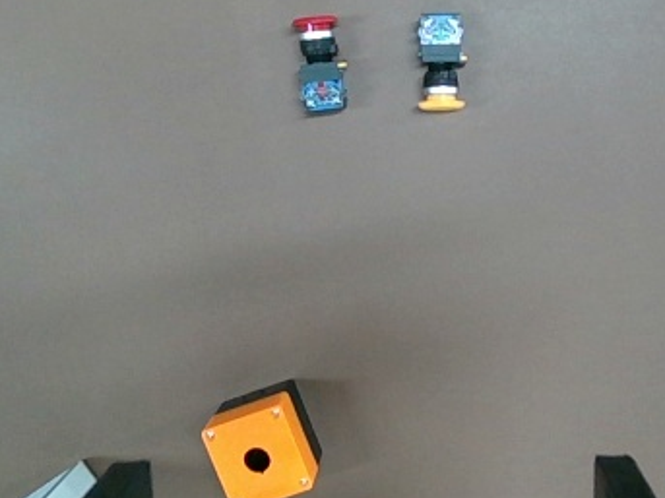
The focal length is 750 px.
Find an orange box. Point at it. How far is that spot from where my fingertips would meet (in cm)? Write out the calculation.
Where the fingertips would meet: at (373, 471), depth ≈ 16.4 cm
Orange box: at (264, 446), depth ≈ 61.5 cm
Forward = object depth − fingertip depth = 61.5 − 16.4 = 45.1 cm
Right of the fingertips ≈ -12.0 cm
Down from the fingertips ≈ 14.4 cm
Total distance = √(forward² + right² + down²) = √(45.1² + (-12.0)² + 14.4²) = 48.8 cm
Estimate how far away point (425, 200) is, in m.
0.65
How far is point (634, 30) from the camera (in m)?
0.63
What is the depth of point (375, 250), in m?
0.66
